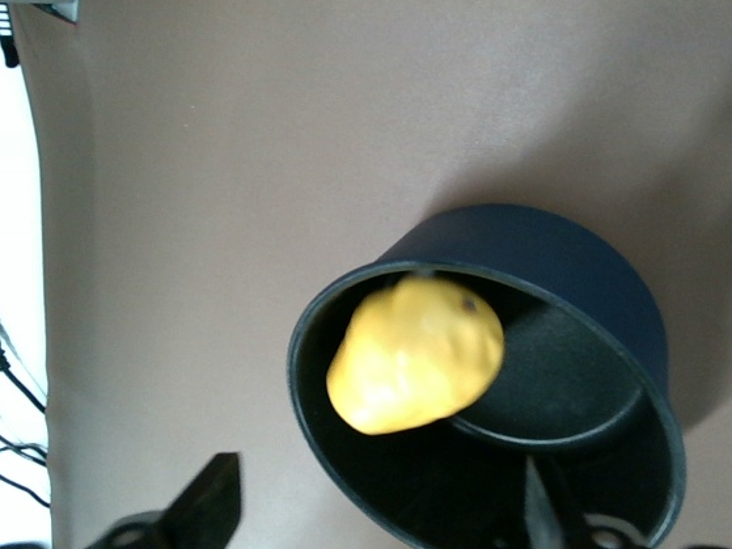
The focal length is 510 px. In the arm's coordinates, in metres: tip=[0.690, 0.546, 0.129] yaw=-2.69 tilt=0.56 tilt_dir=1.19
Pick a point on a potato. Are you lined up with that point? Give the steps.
Potato: pixel (413, 353)
Going straight down, the gripper lands at: (459, 360)
Gap right in the image ≈ -0.017 m
Gap up in the image ≈ 0.005 m
Image right, in the arm's axes = (cos(yaw), sin(yaw)) = (cos(-2.69), sin(-2.69)) = (-0.900, -0.436)
Image up, in the arm's axes = (-sin(yaw), cos(yaw)) = (0.436, -0.900)
Move = gap right × image right + gap up × image up = -0.017 × (-0.900, -0.436) + 0.005 × (0.436, -0.900) = (0.017, 0.003) m
New position = tip + move = (0.690, 0.546) + (0.017, 0.003) = (0.707, 0.549) m
Distance to move = √(0.017² + 0.003²) = 0.017 m
Lined up (within 0.02 m)? 0.017 < 0.02, so yes
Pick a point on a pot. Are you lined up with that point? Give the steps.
Pot: pixel (589, 296)
Going straight down, the gripper lands at: (459, 360)
Gap right in the image ≈ 0.048 m
Gap up in the image ≈ 0.042 m
Image right, in the arm's axes = (cos(yaw), sin(yaw)) = (cos(-2.69), sin(-2.69)) = (-0.900, -0.436)
Image up, in the arm's axes = (-sin(yaw), cos(yaw)) = (0.436, -0.900)
Move = gap right × image right + gap up × image up = 0.048 × (-0.900, -0.436) + 0.042 × (0.436, -0.900) = (-0.025, -0.059) m
New position = tip + move = (0.690, 0.546) + (-0.025, -0.059) = (0.665, 0.487) m
Distance to move = √((-0.025)² + (-0.059)²) = 0.064 m
Lined up (within 0.02 m)? 0.064 ≥ 0.02, so no
